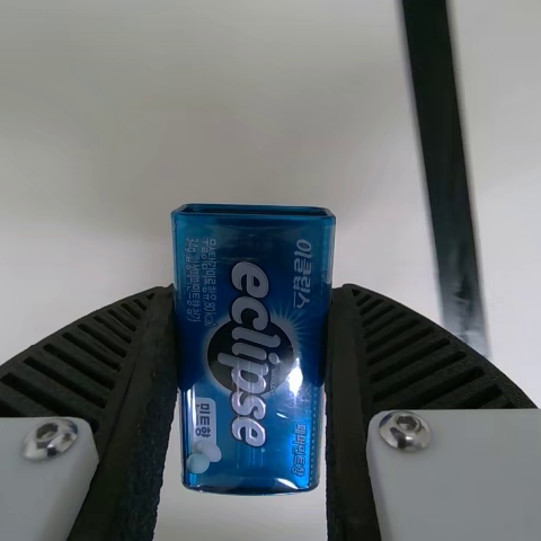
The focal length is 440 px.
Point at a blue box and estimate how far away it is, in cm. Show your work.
Position in the image: (253, 457)
Opposite edges: (253, 205), (253, 494)
Apparent span = 494 - 205 = 289 px
Real span ≈ 7.3 cm
Distance from the camera = focal length × real span / apparent span = 440 × 7.3 / 289 = 11.1 cm
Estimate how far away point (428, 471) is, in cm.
5.7
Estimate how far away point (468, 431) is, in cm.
6.3
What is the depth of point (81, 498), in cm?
5.8
